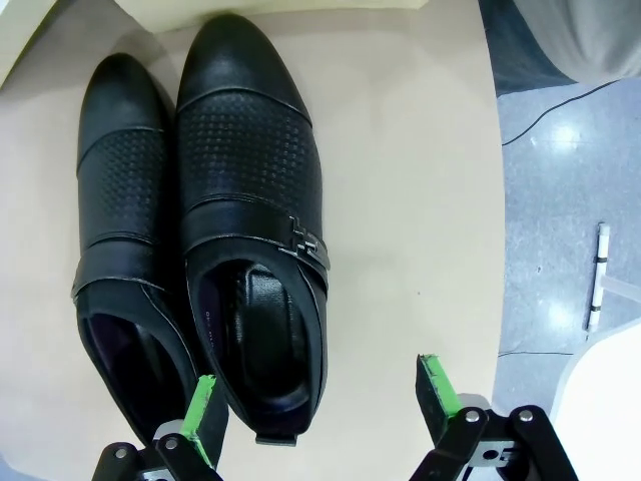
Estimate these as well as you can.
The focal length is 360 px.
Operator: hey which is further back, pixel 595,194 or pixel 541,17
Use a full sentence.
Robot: Comparing pixel 541,17 and pixel 595,194, the more distant object is pixel 595,194.
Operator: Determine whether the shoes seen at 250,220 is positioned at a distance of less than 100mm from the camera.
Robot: no
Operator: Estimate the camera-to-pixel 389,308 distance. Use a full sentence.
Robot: The distance between the lens and pixel 389,308 is 278mm.
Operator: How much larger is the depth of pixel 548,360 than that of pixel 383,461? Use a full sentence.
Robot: The additional distance from the camera to pixel 548,360, beyond pixel 383,461, is 1003mm.
